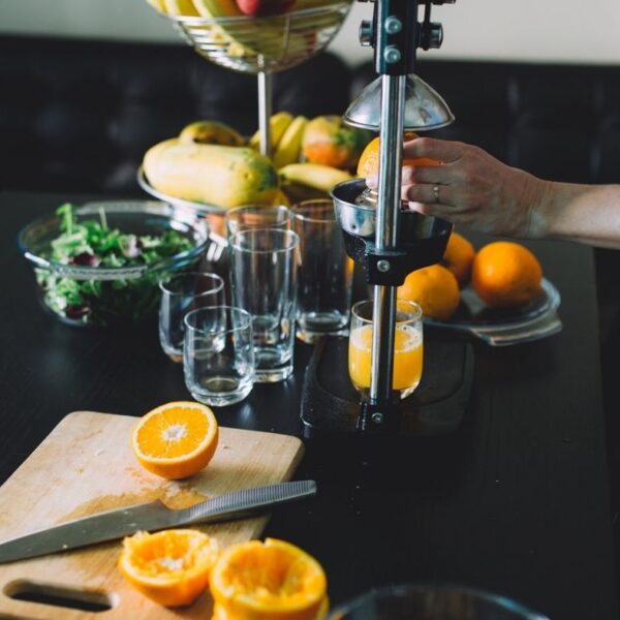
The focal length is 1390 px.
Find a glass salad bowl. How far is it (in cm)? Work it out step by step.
Position in the image: (111, 258)
Endpoints: (36, 275), (208, 236)
Size in pixels = sqrt((208 - 36)^2 + (275 - 236)^2) = 176 px
True size: about 19.3 cm
Distance = focal length * true size / size in pixels = 1390 * 19.3 / 176 = 152.4 cm
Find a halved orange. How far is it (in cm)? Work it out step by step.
Position in the image: (268, 583)
Endpoints: (211, 579), (326, 587)
Size in pixels = sqrt((326 - 211)^2 + (587 - 579)^2) = 115 px
True size: about 8.6 cm
Distance = focal length * true size / size in pixels = 1390 * 8.6 / 115 = 103.9 cm
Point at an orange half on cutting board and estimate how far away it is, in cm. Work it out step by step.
Position in the image: (168, 564)
Endpoints: (118, 564), (212, 564)
Size in pixels = 212 - 118 = 94 px
True size: about 7.4 cm
Distance = focal length * true size / size in pixels = 1390 * 7.4 / 94 = 109.4 cm
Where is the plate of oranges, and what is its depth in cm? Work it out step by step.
Position in the image: (487, 291)
Endpoints: (408, 277), (557, 306)
Size in pixels = sqrt((557 - 408)^2 + (306 - 277)^2) = 152 px
True size: about 16.4 cm
Distance = focal length * true size / size in pixels = 1390 * 16.4 / 152 = 150.0 cm
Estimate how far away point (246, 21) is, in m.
1.510
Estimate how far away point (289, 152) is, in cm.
179.0
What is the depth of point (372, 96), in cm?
118.6
